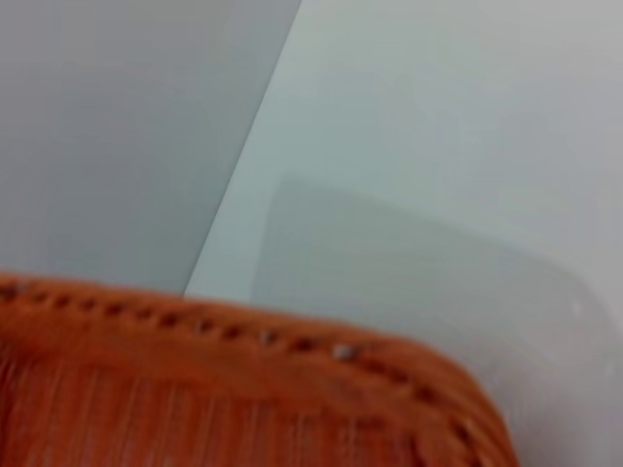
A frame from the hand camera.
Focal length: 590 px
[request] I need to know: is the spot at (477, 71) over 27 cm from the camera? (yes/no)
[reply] yes
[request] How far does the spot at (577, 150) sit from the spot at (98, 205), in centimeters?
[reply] Somewhere around 37.1 cm.
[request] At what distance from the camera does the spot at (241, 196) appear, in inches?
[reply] Roughly 19.4 in from the viewpoint.
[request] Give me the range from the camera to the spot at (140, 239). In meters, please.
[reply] About 0.531 m.
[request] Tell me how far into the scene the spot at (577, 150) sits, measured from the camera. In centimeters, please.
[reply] It's roughly 31.1 cm from the lens.
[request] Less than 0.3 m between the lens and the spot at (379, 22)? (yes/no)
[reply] no
